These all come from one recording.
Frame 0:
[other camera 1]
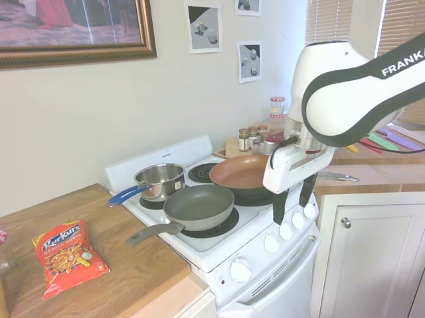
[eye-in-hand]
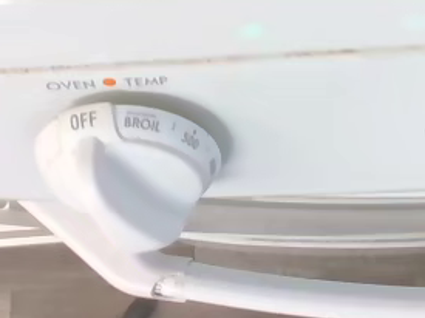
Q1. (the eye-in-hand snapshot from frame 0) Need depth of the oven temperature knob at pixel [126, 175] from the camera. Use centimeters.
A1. roughly 29.6 centimetres

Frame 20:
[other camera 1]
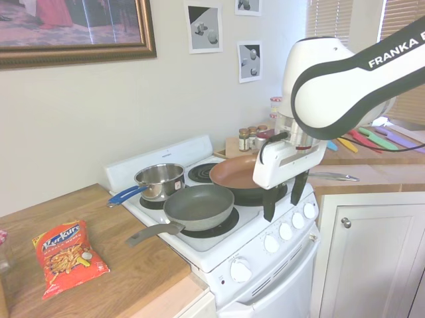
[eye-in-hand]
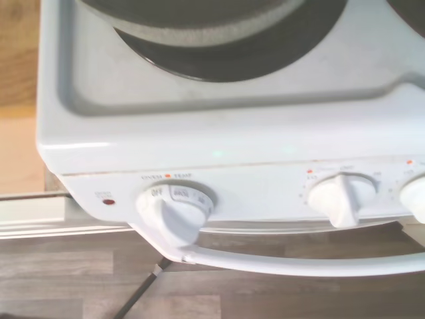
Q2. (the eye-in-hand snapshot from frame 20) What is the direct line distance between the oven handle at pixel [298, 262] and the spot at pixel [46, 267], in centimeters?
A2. roughly 103.2 centimetres

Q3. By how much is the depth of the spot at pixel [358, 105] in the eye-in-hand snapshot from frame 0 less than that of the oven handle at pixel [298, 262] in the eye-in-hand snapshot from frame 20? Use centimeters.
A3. 9.6 centimetres

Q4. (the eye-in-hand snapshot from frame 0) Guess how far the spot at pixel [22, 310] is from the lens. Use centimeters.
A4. roughly 123.0 centimetres

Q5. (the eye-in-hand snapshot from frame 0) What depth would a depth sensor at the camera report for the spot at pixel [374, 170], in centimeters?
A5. roughly 33.6 centimetres

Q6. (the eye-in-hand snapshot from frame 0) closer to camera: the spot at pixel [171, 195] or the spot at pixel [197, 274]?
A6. the spot at pixel [171, 195]

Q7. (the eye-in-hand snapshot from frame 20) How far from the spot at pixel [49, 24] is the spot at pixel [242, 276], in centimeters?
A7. roughly 98.5 centimetres

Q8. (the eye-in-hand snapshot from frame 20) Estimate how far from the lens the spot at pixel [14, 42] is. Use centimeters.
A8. roughly 31.8 centimetres

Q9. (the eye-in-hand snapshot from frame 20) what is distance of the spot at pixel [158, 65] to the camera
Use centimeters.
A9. roughly 28.5 centimetres

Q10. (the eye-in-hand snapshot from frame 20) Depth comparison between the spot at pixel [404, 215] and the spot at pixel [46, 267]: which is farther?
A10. the spot at pixel [46, 267]

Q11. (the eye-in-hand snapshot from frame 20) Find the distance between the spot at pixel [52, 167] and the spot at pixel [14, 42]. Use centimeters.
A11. roughly 11.2 centimetres

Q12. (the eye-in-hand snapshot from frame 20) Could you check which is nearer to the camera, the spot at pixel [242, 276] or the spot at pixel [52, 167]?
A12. the spot at pixel [52, 167]

